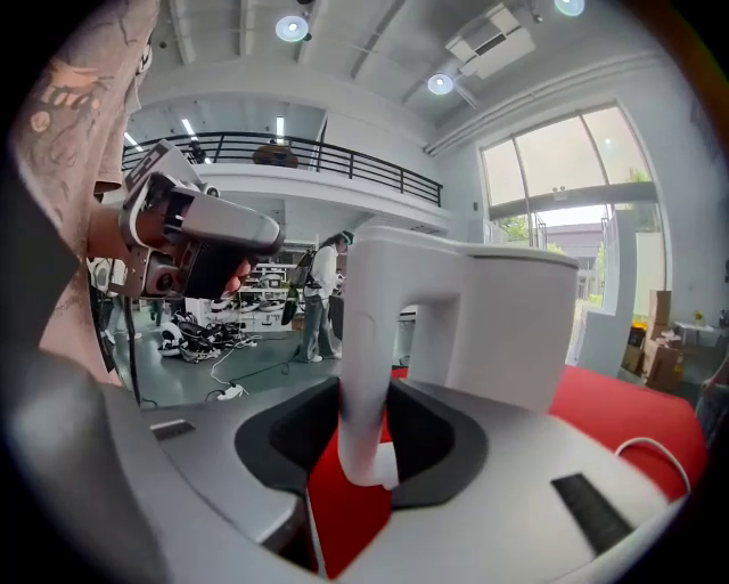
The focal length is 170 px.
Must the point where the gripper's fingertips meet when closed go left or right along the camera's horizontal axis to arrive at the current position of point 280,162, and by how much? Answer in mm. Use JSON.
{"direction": "left", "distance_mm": 1490}

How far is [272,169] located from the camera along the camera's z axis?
208.7cm

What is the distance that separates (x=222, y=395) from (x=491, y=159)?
5531mm

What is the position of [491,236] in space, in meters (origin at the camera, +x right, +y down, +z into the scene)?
(1.859, -0.789, 2.126)

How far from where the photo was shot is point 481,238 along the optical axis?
80.78 inches

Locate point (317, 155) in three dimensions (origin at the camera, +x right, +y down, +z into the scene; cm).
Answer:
(-88.1, -248.7, 263.1)

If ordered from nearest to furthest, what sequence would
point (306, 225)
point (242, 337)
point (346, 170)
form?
1. point (242, 337)
2. point (346, 170)
3. point (306, 225)

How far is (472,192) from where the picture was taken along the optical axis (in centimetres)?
301.5

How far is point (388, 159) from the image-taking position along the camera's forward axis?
121.56 inches

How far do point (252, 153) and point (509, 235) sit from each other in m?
5.058

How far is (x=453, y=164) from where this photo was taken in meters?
3.264

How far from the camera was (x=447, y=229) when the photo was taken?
3.605 m

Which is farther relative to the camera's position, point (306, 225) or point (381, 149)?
point (306, 225)

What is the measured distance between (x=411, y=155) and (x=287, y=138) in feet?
8.739

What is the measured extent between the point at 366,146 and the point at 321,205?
1.593 metres

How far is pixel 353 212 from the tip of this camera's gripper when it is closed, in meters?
3.642

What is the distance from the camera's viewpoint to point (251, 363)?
1.396 metres

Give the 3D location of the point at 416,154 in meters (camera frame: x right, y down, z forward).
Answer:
(1.199, -3.171, 3.303)

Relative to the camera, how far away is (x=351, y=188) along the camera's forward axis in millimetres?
2608

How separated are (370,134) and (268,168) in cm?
231.0

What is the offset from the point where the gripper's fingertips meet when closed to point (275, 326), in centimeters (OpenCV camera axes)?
(-137.0, 50.6, 231.8)

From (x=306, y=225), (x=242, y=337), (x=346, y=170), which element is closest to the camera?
(x=242, y=337)

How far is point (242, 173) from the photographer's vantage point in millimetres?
1928

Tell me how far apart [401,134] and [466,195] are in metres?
2.031

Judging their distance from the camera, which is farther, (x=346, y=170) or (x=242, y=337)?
(x=346, y=170)

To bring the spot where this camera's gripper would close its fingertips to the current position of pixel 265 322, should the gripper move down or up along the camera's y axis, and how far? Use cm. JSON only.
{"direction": "down", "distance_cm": 43.2}

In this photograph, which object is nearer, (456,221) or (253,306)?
(253,306)
